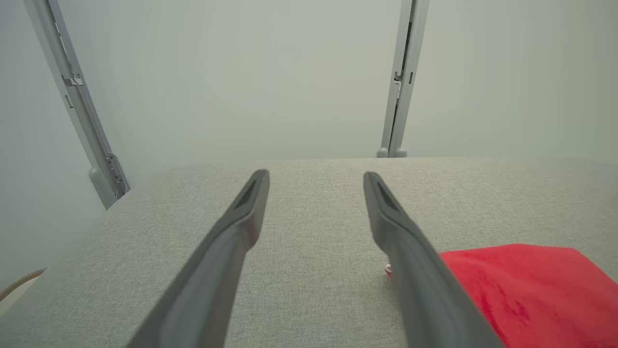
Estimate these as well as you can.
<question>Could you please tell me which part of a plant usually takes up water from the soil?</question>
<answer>The roots</answer>
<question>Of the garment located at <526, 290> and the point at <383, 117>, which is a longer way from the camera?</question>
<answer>The point at <383, 117>.</answer>
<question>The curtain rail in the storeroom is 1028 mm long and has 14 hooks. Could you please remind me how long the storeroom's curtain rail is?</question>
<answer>1028 mm</answer>
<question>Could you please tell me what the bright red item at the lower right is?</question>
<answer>A piece of cloth</answer>
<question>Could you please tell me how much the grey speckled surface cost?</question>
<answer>I can't tell from the photo</answer>
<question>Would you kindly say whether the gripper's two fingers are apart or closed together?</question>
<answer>They are apart</answer>
